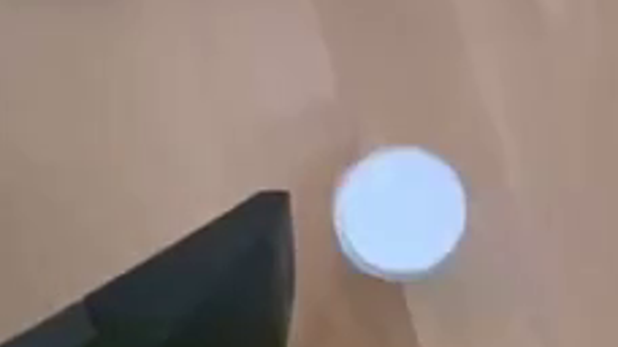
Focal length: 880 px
With an aperture of 90 mm, is the gripper too narrow for the white cap seen at (402, 191)? Answer in JSON. -> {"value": false}
Toward which side of the image, left or right, must the white cap seen at (402, 191) move to be horizontally centred? Answer in JSON. -> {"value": "left"}
